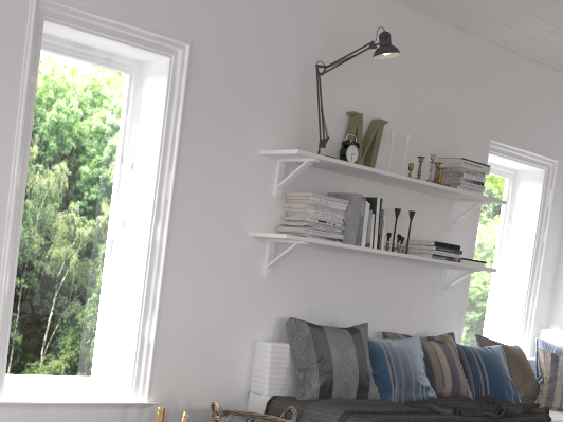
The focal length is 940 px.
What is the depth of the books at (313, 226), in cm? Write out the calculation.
Opposite edges: (280, 224), (342, 226)
Actual span ~ 32.6 cm
Apparent span = sqrt((342 - 280)**2 + (226 - 224)**2) = 62 px
Depth = focal length * actual span / apparent span = 940 * 32.6 / 62 = 494.3 cm
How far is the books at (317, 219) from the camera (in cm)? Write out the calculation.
Opposite edges: (286, 216), (343, 222)
Actual span ~ 29.7 cm
Apparent span = sqrt((343 - 286)**2 + (222 - 216)**2) = 57 px
Depth = focal length * actual span / apparent span = 940 * 29.7 / 57 = 489.8 cm
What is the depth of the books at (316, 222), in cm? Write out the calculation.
Opposite edges: (283, 220), (343, 225)
Actual span ~ 31.5 cm
Apparent span = sqrt((343 - 283)**2 + (225 - 220)**2) = 60 px
Depth = focal length * actual span / apparent span = 940 * 31.5 / 60 = 493.5 cm
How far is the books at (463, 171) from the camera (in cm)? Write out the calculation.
Opposite edges: (443, 170), (489, 172)
Actual span ~ 27.4 cm
Apparent span = sqrt((489 - 443)**2 + (172 - 170)**2) = 46 px
Depth = focal length * actual span / apparent span = 940 * 27.4 / 46 = 559.9 cm
